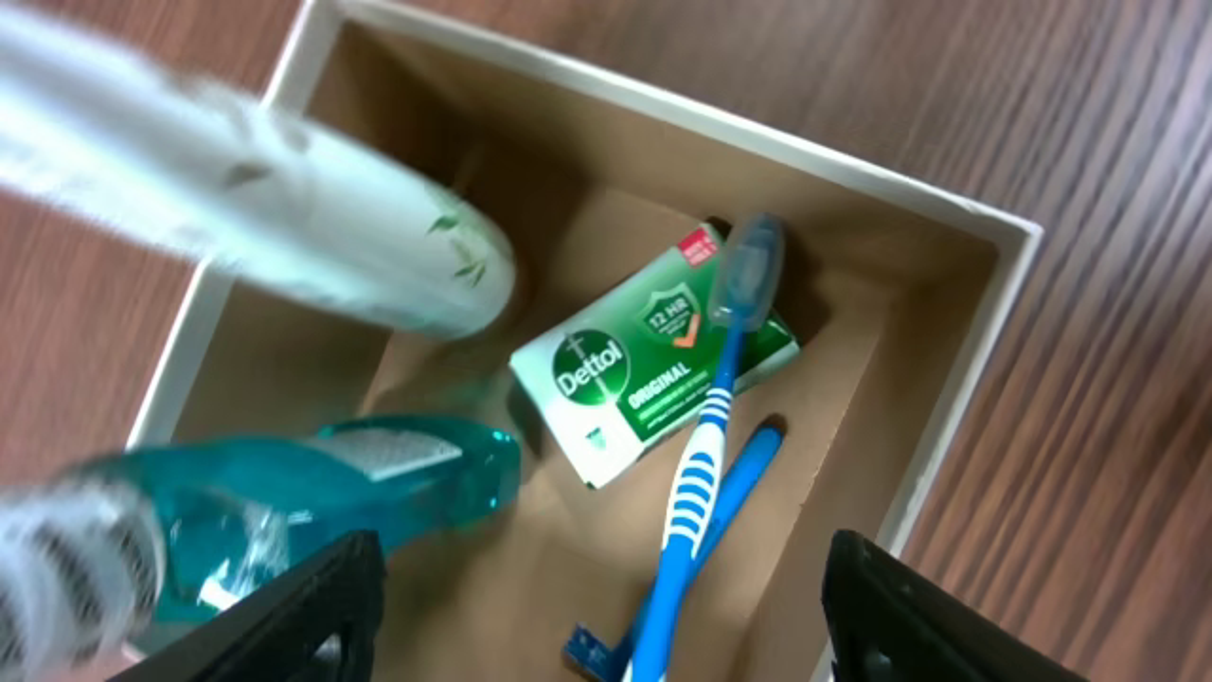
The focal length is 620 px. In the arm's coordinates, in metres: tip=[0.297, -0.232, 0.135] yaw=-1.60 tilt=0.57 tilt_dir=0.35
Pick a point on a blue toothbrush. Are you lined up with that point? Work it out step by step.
Blue toothbrush: pixel (750, 268)
Going straight down, the gripper lands at: (690, 458)
Error right in the picture ~ 0.023 m
Error up in the picture ~ 0.065 m
Picture right, in the arm's axes = (cos(yaw), sin(yaw)) = (cos(-1.60), sin(-1.60)) = (-0.029, -1.000)
Picture up, in the arm's axes = (-sin(yaw), cos(yaw)) = (1.000, -0.029)
Move = error right * picture right + error up * picture up = 0.023 * (-0.029, -1.000) + 0.065 * (1.000, -0.029) = (0.064, -0.025) m
Target = tip + move = (0.297, -0.232) + (0.064, -0.025) = (0.361, -0.257) m
Length of the move = sqrt(0.064**2 + (-0.025)**2) = 0.069 m
Lined up (within 0.02 m)? 0.069 >= 0.02, so no
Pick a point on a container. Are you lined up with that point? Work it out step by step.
Container: pixel (591, 211)
Going straight down, the gripper lands at: (690, 458)
Error right in the picture ~ -0.039 m
Error up in the picture ~ 0.098 m
Picture right, in the arm's axes = (cos(yaw), sin(yaw)) = (cos(-1.60), sin(-1.60)) = (-0.029, -1.000)
Picture up, in the arm's axes = (-sin(yaw), cos(yaw)) = (1.000, -0.029)
Move = error right * picture right + error up * picture up = -0.039 * (-0.029, -1.000) + 0.098 * (1.000, -0.029) = (0.099, 0.036) m
Target = tip + move = (0.297, -0.232) + (0.099, 0.036) = (0.396, -0.196) m
Length of the move = sqrt(0.099**2 + 0.036**2) = 0.105 m
Lined up (within 0.02 m)? 0.105 >= 0.02, so no
